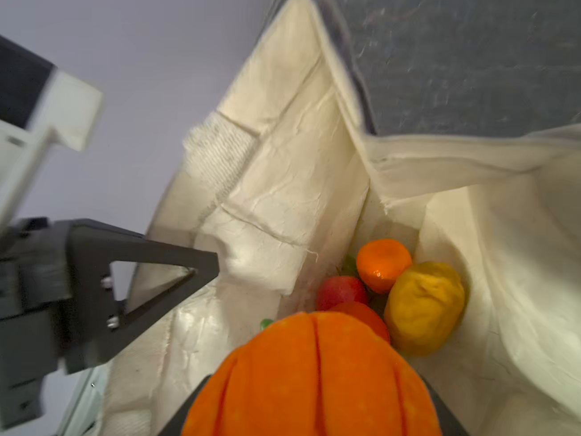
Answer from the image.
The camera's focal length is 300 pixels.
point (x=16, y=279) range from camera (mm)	125
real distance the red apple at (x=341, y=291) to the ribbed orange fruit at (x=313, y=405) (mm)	261
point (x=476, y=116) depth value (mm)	340
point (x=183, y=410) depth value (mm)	77
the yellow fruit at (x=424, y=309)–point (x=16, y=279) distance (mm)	262
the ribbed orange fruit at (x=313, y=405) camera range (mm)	64
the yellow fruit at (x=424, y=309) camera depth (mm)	250
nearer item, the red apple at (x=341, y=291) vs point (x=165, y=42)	red apple at (x=341, y=291)
